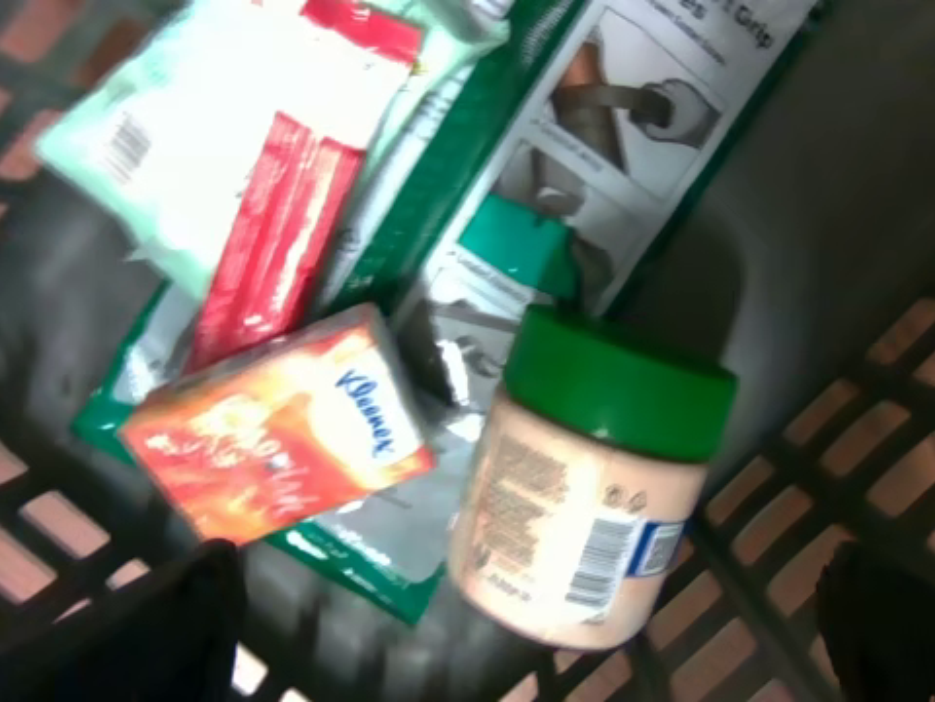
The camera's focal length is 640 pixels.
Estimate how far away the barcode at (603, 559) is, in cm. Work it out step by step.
Real span ≈ 2.3 cm
Edge pixels: (587, 605), (618, 520)
Span in pixels = √((618 - 587)² + (605 - 520)²) = 90 px
Depth = focal length · real span / span in pixels = 640 · 2.3 / 90 = 16.4 cm
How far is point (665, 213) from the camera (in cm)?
20.6
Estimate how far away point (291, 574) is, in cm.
23.2
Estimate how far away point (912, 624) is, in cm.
7.2
